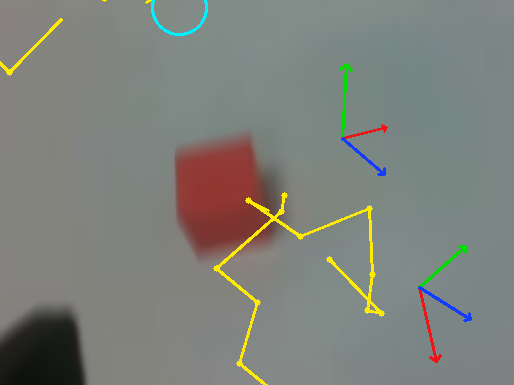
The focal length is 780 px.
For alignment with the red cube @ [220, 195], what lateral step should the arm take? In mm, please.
43 millimeters left

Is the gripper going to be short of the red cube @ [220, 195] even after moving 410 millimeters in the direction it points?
no

